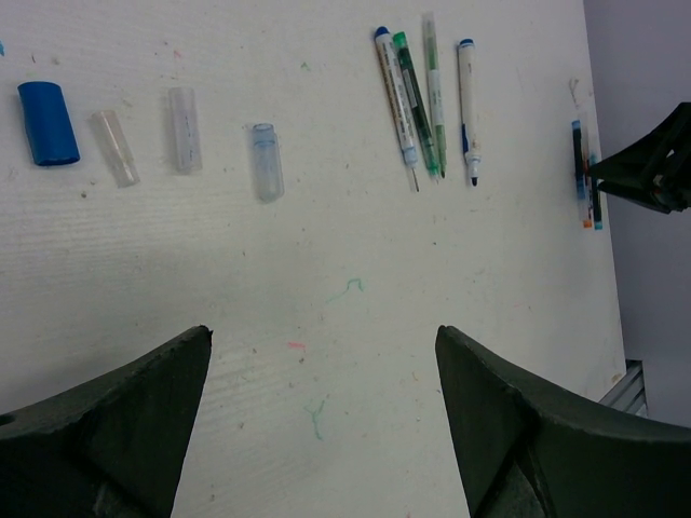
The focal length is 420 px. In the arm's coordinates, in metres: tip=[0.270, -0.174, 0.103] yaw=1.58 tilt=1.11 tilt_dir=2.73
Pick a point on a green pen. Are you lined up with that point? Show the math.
Green pen: at (400, 38)
Going straight down, the gripper lands at: (216, 324)
Gap right in the picture ~ 0.137 m
Gap up in the picture ~ 0.222 m
Picture right, in the arm's axes = (cos(yaw), sin(yaw)) = (cos(1.58), sin(1.58)) = (-0.009, 1.000)
Picture up, in the arm's axes = (-sin(yaw), cos(yaw)) = (-1.000, -0.009)
Move = gap right * picture right + gap up * picture up = 0.137 * (-0.009, 1.000) + 0.222 * (-1.000, -0.009) = (-0.223, 0.135) m
New position = tip + move = (0.270, -0.174) + (-0.223, 0.135) = (0.047, -0.039) m
Length of the move = sqrt((-0.223)**2 + 0.135**2) = 0.261 m
Lined up (within 0.02 m)? 0.261 >= 0.02, so no
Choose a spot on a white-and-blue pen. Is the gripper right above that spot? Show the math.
White-and-blue pen: at (466, 48)
Going straight down, the gripper lands at: (216, 324)
Gap right in the picture ~ 0.225 m
Gap up in the picture ~ 0.250 m
Picture right, in the arm's axes = (cos(yaw), sin(yaw)) = (cos(1.58), sin(1.58)) = (-0.009, 1.000)
Picture up, in the arm's axes = (-sin(yaw), cos(yaw)) = (-1.000, -0.009)
Move = gap right * picture right + gap up * picture up = 0.225 * (-0.009, 1.000) + 0.250 * (-1.000, -0.009) = (-0.252, 0.223) m
New position = tip + move = (0.270, -0.174) + (-0.252, 0.223) = (0.018, 0.049) m
Length of the move = sqrt((-0.252)**2 + 0.223**2) = 0.337 m
Lined up (within 0.02 m)? 0.337 >= 0.02, so no
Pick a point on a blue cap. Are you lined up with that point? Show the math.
Blue cap: at (46, 119)
Going straight down, the gripper lands at: (216, 324)
Gap right in the picture ~ -0.080 m
Gap up in the picture ~ 0.084 m
Picture right, in the arm's axes = (cos(yaw), sin(yaw)) = (cos(1.58), sin(1.58)) = (-0.009, 1.000)
Picture up, in the arm's axes = (-sin(yaw), cos(yaw)) = (-1.000, -0.009)
Move = gap right * picture right + gap up * picture up = -0.080 * (-0.009, 1.000) + 0.084 * (-1.000, -0.009) = (-0.083, -0.081) m
New position = tip + move = (0.270, -0.174) + (-0.083, -0.081) = (0.187, -0.255) m
Length of the move = sqrt((-0.083)**2 + (-0.081)**2) = 0.116 m
Lined up (within 0.02 m)? 0.116 >= 0.02, so no
